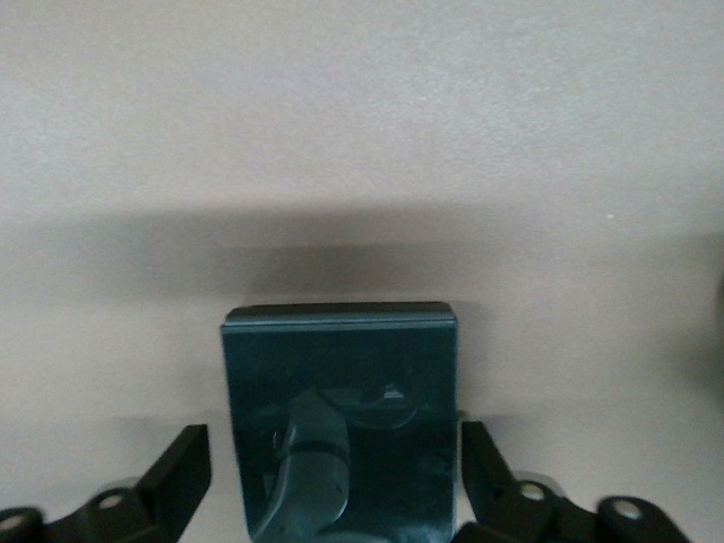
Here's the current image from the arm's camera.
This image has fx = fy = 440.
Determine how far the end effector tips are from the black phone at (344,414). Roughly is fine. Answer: Approximately 4 centimetres.
